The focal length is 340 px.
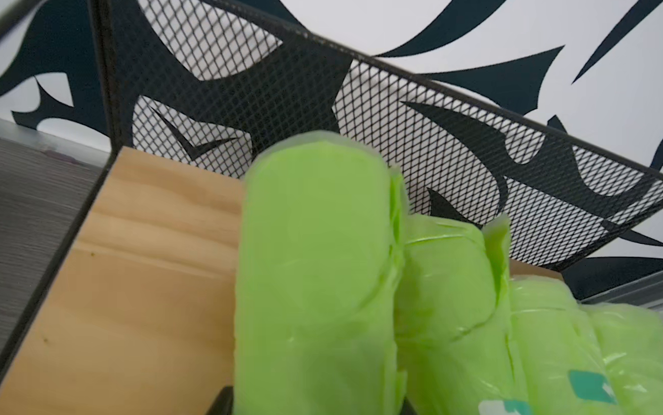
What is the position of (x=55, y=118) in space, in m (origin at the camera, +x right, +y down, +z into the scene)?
(-0.274, -0.082, 0.326)

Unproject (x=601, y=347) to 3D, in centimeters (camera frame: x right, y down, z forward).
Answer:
(12.3, 5.9, 16.0)

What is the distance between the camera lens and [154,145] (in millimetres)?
343

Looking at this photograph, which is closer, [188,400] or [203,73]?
[188,400]

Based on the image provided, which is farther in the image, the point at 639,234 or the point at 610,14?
the point at 639,234

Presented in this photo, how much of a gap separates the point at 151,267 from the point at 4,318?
0.657ft

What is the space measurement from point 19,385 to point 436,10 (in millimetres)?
286

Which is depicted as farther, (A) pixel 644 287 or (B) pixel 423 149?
(A) pixel 644 287

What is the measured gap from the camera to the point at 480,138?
0.319 m

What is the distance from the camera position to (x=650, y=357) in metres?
0.157

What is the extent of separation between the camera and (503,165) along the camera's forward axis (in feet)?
1.125

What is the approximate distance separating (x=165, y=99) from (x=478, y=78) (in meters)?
0.269

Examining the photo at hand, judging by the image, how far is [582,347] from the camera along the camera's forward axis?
0.144 metres

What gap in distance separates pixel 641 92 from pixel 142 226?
0.362 meters

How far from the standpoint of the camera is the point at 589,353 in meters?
0.143

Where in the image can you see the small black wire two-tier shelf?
(143, 281)

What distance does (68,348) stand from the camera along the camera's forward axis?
0.116 m

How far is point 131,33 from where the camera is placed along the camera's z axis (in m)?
0.262
